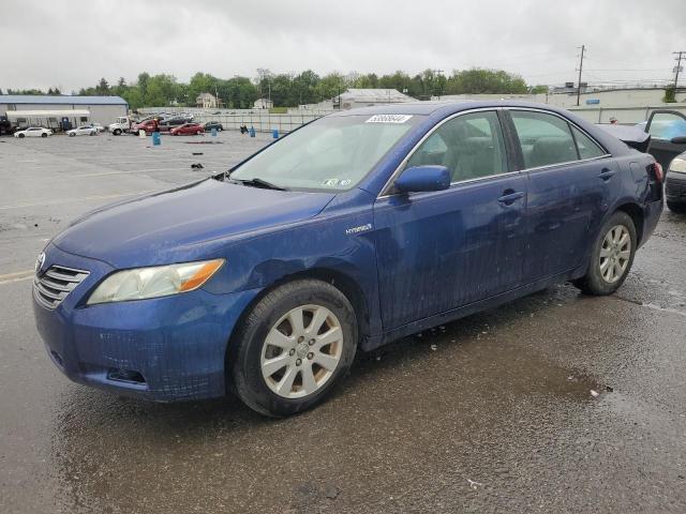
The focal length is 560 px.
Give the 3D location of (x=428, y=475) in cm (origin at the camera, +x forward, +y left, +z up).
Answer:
(253, -38, -99)

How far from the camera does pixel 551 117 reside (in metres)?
4.39

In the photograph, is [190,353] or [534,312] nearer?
[190,353]

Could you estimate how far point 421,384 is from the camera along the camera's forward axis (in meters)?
3.37

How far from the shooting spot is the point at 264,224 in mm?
2844

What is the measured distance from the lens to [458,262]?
3.51 meters

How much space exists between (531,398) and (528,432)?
37 cm

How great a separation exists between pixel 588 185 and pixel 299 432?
2.95 m

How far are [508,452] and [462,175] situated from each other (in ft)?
5.72

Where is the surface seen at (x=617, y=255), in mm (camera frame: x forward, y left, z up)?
(4824, -2364, 14)

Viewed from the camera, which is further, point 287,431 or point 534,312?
point 534,312

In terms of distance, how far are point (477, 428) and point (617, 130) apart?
6.90 meters

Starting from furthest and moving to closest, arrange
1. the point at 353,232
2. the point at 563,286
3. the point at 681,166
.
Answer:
the point at 681,166 > the point at 563,286 > the point at 353,232

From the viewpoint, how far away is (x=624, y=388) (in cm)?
332

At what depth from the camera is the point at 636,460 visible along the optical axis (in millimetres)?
2621

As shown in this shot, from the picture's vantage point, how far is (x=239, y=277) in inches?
106

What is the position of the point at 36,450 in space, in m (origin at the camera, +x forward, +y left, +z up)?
(2.78, 1.52, -0.96)

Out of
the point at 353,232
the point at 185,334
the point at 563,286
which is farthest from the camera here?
the point at 563,286

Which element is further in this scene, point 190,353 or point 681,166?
point 681,166

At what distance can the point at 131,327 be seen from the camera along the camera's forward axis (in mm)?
2535

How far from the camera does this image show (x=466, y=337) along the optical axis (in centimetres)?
407

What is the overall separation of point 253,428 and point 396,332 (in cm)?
101

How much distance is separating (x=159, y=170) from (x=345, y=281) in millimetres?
15138
